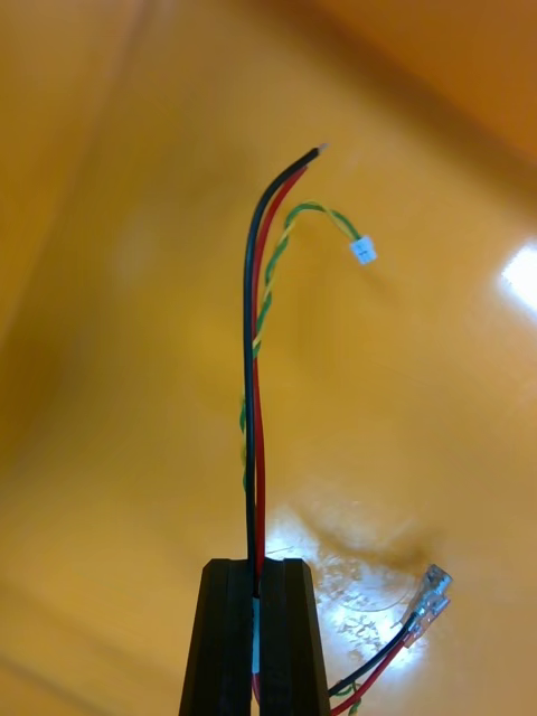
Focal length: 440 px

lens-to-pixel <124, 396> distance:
148 millimetres
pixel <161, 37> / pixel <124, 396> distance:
105 millimetres
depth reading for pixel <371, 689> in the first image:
176 millimetres
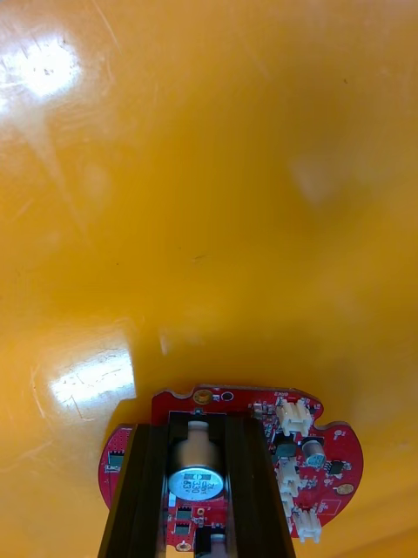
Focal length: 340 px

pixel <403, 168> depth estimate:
85 millimetres
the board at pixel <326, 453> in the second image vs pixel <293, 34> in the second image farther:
the board at pixel <326, 453> in the second image
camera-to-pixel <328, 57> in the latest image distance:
72 millimetres
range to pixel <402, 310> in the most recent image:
106 millimetres
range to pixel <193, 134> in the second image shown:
75 millimetres
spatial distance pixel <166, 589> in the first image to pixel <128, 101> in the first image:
169 millimetres
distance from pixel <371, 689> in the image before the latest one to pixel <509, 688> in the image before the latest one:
52 millimetres
